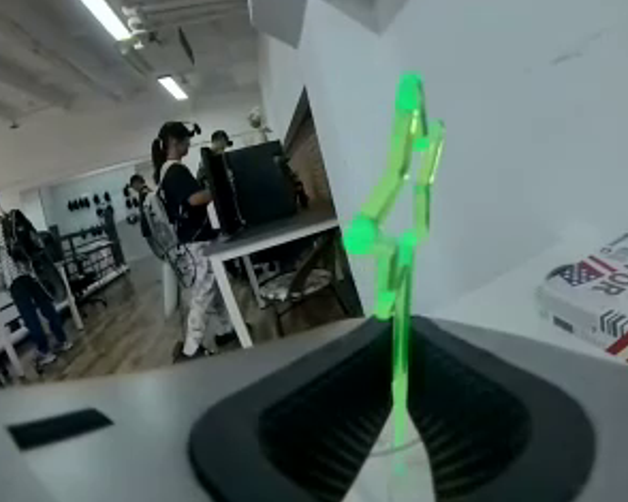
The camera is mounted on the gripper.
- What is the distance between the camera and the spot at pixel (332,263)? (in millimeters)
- 1949 mm
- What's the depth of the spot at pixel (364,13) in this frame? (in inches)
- 30.0 in
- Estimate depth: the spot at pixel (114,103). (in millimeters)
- 5410 mm
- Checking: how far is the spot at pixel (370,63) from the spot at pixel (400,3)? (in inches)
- 7.9 in
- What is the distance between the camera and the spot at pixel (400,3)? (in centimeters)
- 61.3 cm
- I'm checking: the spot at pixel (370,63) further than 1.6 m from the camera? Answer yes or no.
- no
